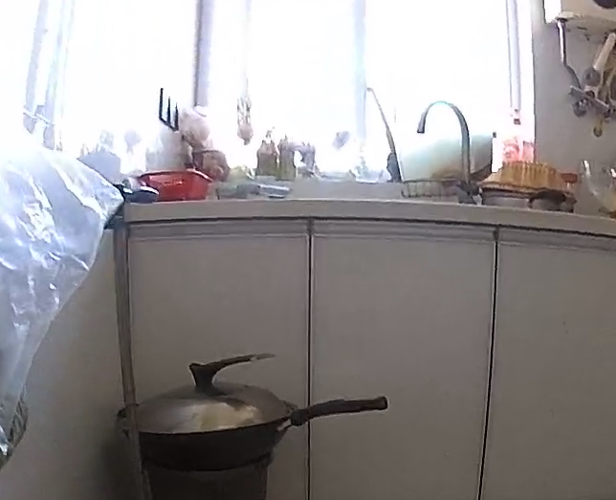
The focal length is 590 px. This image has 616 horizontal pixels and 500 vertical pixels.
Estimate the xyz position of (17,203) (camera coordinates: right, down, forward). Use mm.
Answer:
(-179, -37, 338)

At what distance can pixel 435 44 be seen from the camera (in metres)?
1.94

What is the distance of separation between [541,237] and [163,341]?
86.5 centimetres

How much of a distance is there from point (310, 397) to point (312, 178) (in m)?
0.82

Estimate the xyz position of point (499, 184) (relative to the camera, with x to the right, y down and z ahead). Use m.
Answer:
(0.489, -0.186, 1.477)

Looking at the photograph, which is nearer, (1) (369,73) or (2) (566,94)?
(2) (566,94)

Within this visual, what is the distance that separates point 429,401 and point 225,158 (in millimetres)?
1018

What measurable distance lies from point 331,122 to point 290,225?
744 mm

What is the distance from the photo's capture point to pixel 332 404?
95.4cm

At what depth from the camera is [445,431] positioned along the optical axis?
1.25 meters

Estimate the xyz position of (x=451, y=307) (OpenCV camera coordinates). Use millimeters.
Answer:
(311, 118, 1251)

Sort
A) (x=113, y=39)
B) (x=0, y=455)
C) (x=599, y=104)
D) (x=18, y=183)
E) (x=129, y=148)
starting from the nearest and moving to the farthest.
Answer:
1. (x=0, y=455)
2. (x=18, y=183)
3. (x=113, y=39)
4. (x=129, y=148)
5. (x=599, y=104)

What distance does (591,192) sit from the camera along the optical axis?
5.263 ft

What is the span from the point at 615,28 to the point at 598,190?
24.02 inches

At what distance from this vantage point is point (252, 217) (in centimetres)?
126.0

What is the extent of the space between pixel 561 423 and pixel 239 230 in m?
0.86

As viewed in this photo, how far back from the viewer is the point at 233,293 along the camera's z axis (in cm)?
125.6

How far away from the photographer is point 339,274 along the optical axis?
1257mm

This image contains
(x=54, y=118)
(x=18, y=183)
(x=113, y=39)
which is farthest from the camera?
(x=113, y=39)

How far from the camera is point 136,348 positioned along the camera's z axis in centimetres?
125.3

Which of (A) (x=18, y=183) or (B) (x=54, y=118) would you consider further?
(B) (x=54, y=118)

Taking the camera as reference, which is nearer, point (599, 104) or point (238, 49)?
point (599, 104)

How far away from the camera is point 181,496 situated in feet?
3.24
